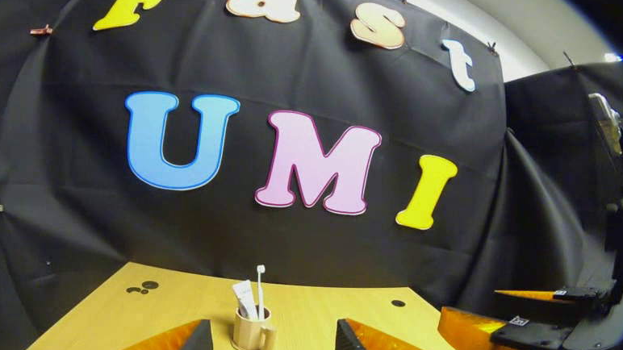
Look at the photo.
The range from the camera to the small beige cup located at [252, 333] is 17 inches.
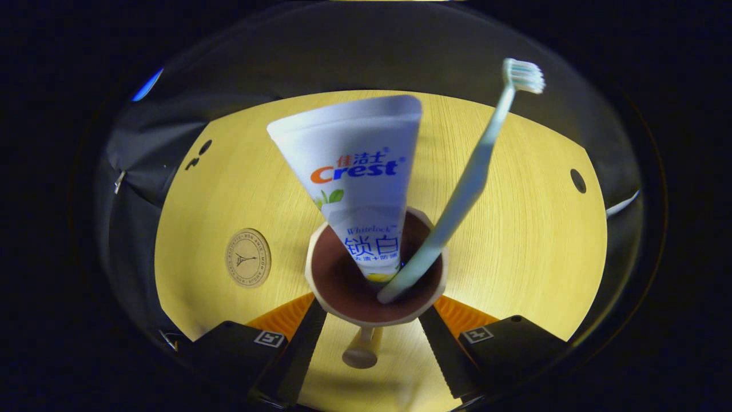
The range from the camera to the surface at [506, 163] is 8 inches.
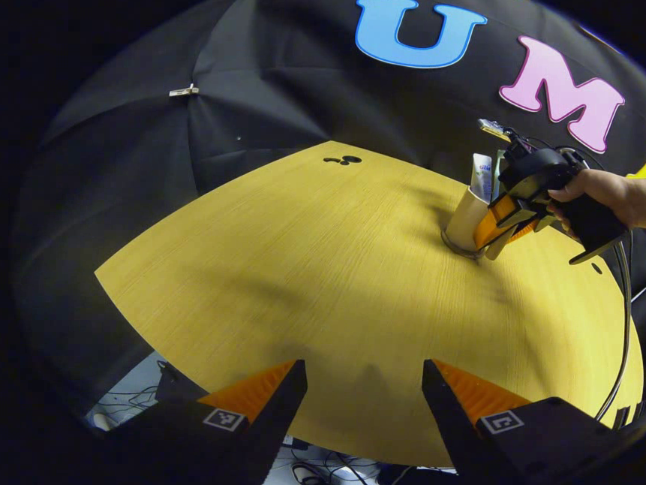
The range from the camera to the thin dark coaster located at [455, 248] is 14 inches.
